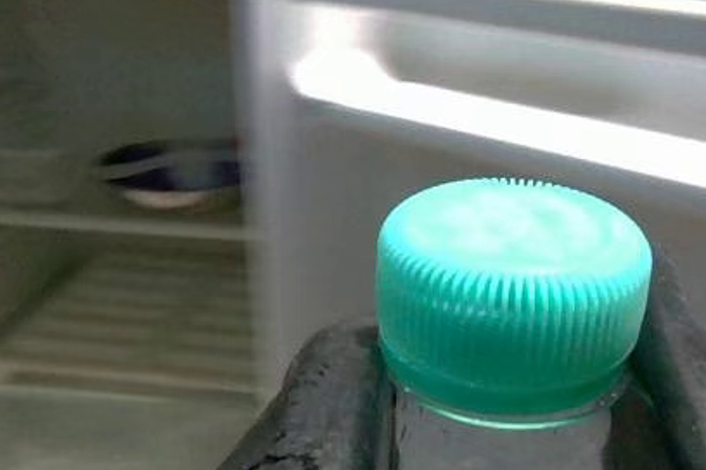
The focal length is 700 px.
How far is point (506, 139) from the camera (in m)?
0.23
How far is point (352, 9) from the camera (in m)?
0.26
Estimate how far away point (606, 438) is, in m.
0.08
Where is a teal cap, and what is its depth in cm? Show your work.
Location: (514, 280)
Opposite edges: (378, 298), (644, 298)
Span in the image = 644 - 378 = 266 px
Actual span ≈ 2.8 cm
Distance from the camera = focal length * actual span / span in the image = 700 * 2.8 / 266 = 7.4 cm
